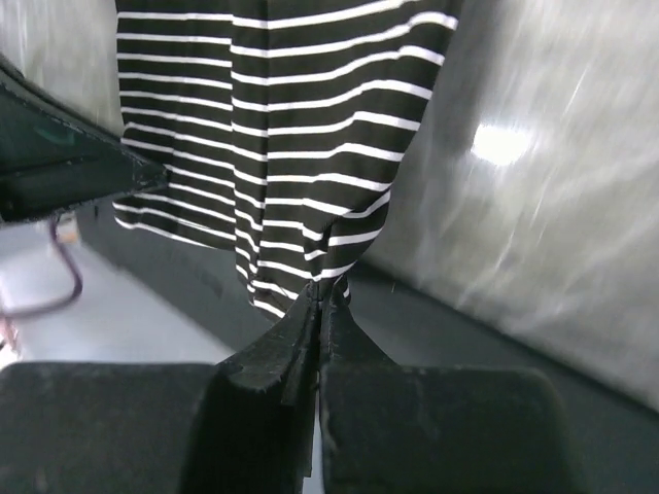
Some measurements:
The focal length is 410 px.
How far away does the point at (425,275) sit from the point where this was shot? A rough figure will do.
Depth: 17 cm.

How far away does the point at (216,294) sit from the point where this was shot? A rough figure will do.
Depth: 27 cm.

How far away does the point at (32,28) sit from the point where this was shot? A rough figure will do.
Depth: 30 cm.

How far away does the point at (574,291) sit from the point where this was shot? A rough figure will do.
Depth: 14 cm.

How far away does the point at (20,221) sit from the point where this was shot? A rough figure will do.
Depth: 20 cm.

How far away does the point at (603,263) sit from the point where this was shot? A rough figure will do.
Depth: 13 cm.

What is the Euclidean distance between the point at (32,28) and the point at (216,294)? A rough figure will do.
About 25 cm apart.

